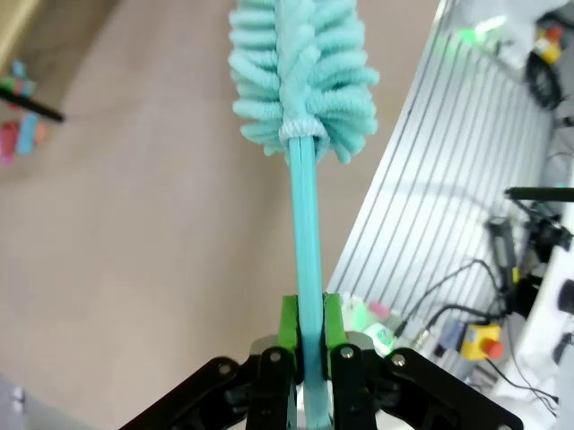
(1) camera distance: the spot at pixel (x=314, y=404) less than the spot at pixel (x=377, y=326)?
Solution: yes
(2) camera distance: the spot at pixel (x=210, y=354) less than the spot at pixel (x=278, y=370)?
Solution: no
(3) camera distance: the spot at pixel (x=267, y=324) less than the spot at pixel (x=445, y=307)?
Solution: yes
(4) In three-dimensional space, how far apart are the spot at pixel (x=267, y=324) and the spot at pixel (x=47, y=228)? Tell me briefly.
Solution: Close to 310 mm.
(5) How far back from the lens is the spot at pixel (x=47, y=228)? Answer in a sentence.
Solution: It's about 328 mm away.
